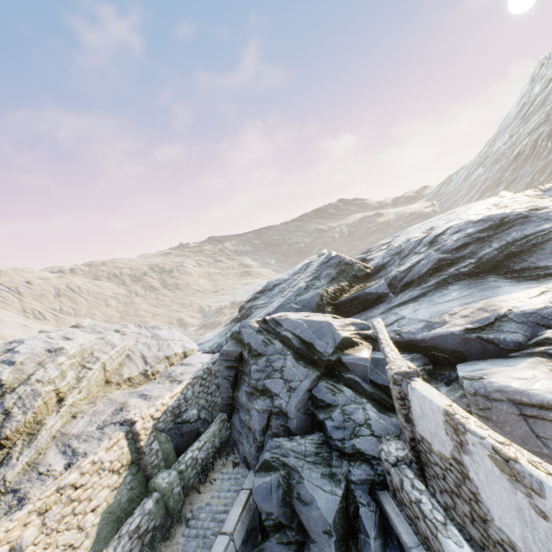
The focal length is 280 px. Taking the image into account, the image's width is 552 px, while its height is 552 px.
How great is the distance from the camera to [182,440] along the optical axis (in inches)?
428

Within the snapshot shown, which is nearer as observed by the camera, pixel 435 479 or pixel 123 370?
pixel 435 479

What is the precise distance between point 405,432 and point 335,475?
2.46 metres

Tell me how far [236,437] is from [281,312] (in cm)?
596

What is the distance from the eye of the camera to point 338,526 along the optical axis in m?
7.36

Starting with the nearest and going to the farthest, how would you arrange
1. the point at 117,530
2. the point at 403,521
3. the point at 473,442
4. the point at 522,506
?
the point at 522,506 → the point at 473,442 → the point at 403,521 → the point at 117,530

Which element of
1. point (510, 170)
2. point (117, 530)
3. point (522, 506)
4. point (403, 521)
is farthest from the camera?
point (510, 170)

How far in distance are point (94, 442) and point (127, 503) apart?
2734 millimetres

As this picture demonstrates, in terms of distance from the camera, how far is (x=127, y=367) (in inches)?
630

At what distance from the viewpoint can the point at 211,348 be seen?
1788 centimetres

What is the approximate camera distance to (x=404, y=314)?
13359mm

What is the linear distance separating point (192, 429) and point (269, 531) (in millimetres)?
4655

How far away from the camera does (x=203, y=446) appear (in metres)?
10.8

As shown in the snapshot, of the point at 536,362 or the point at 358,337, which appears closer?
the point at 536,362

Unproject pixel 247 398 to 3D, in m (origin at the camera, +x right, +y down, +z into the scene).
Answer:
(-1.15, 4.85, 10.96)

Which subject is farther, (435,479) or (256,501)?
(256,501)

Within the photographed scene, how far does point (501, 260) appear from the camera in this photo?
1388cm

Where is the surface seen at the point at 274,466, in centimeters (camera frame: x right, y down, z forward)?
(-4, 593, 861)

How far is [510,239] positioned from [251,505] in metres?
16.4

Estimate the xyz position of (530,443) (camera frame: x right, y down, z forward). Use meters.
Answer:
(5.94, 3.92, 6.45)

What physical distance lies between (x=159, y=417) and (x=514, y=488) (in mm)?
10235

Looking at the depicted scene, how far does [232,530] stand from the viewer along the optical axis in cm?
761

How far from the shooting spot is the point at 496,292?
38.0 feet
